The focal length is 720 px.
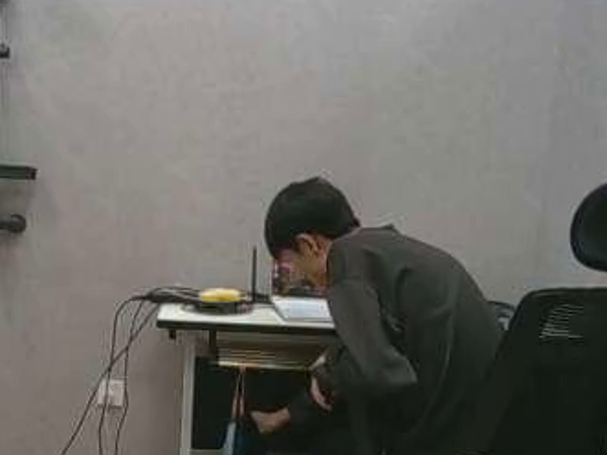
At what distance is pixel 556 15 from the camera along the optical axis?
2.488 metres

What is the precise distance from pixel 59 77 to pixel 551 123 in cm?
161.5

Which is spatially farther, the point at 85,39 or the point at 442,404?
the point at 85,39

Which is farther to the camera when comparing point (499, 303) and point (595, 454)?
point (499, 303)

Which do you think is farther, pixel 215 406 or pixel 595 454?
pixel 215 406

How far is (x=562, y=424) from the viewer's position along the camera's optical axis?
4.481ft

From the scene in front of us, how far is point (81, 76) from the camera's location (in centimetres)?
229.8

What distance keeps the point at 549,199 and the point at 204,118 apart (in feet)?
3.835

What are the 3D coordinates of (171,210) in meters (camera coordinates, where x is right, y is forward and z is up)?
(-0.434, 2.348, 0.055)

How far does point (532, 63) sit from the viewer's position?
248.4 centimetres

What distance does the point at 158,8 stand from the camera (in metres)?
2.322

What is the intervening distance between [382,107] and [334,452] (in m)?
1.153

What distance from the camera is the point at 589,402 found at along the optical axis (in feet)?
4.510

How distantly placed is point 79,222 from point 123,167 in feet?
0.754

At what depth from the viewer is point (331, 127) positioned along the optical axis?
2.406 metres

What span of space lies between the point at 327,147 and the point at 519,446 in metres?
1.299

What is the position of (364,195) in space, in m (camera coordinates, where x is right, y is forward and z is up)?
(0.197, 2.428, 0.102)

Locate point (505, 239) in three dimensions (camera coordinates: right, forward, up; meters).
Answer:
(0.680, 2.497, -0.045)

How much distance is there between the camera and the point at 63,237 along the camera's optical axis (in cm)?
230.5

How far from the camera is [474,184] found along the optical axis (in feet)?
8.120

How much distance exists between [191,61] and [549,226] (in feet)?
4.225
